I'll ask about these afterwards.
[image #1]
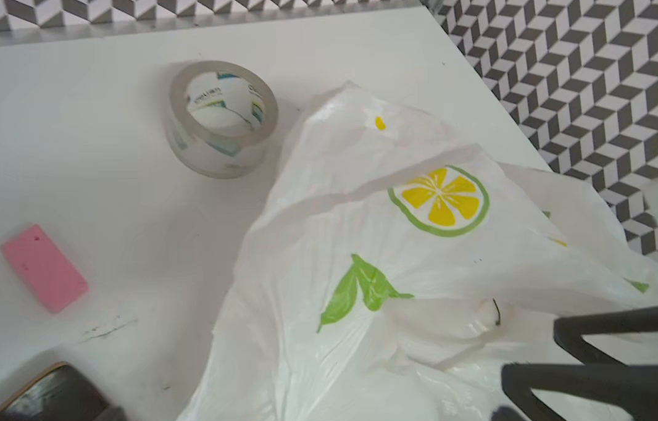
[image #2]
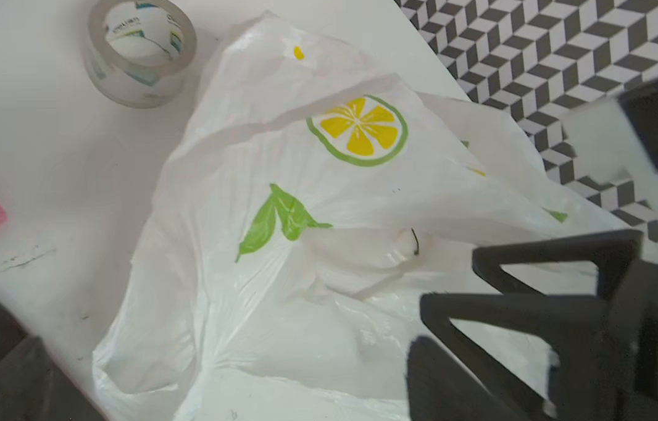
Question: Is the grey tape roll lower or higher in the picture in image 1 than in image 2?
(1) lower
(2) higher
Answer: 1

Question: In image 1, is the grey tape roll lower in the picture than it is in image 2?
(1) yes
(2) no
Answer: 1

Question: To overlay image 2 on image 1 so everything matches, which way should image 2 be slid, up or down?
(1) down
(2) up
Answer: 1

